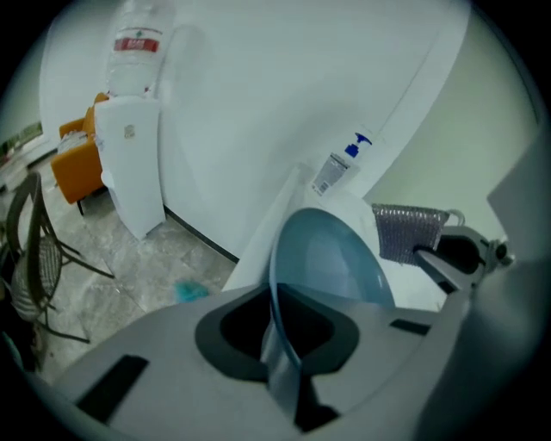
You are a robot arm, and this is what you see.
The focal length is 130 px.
Looking at pixel (x=158, y=266) and pixel (x=369, y=214), the one further back is pixel (x=158, y=266).
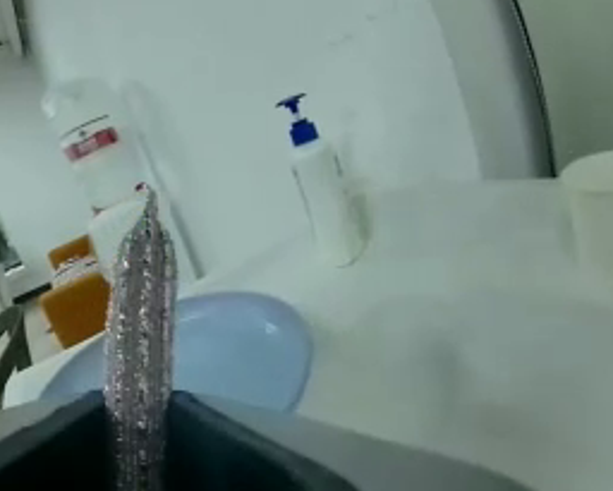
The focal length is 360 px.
Looking at the scrubber at (x=137, y=386) and the plate at (x=209, y=350), the one further back is the plate.
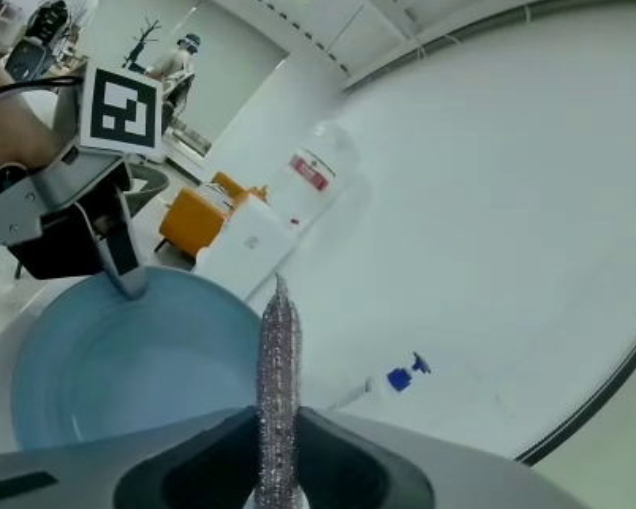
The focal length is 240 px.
Looking at pixel (x=407, y=195) and the scrubber at (x=280, y=389), the one further back is pixel (x=407, y=195).
